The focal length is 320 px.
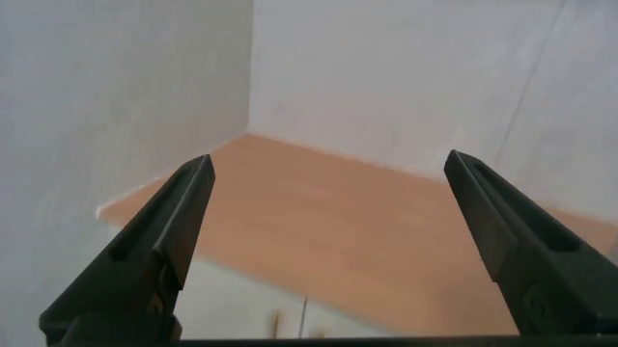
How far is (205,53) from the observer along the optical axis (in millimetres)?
799

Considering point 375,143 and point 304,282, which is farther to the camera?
point 375,143

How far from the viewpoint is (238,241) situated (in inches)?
22.36

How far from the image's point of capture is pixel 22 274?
20.44 inches

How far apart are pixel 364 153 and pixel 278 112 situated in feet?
1.026

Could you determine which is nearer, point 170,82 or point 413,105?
point 170,82

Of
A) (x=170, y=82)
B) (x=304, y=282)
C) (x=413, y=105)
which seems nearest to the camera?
(x=304, y=282)

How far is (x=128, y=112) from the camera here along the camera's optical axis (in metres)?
0.633

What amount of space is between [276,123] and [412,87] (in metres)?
0.447

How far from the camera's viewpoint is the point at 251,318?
59.1 cm

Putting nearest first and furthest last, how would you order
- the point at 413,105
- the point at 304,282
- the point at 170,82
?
the point at 304,282 → the point at 170,82 → the point at 413,105

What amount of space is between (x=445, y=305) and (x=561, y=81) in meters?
0.650

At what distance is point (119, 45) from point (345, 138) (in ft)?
2.125

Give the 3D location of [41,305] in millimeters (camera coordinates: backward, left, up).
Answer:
(-558, 474, -228)

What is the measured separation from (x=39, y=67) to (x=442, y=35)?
839 mm

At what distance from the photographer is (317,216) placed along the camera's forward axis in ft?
2.186

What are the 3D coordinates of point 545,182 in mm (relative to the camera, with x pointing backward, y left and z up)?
(-868, -660, -15)

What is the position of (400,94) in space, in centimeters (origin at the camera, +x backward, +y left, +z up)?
(-89.6, -26.3, 23.4)

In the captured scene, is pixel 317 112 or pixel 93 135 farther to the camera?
pixel 317 112

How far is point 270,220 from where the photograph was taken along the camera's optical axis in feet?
2.081

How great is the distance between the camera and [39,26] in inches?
17.91

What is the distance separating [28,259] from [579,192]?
4.107ft

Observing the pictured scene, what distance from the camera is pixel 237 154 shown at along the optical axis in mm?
893
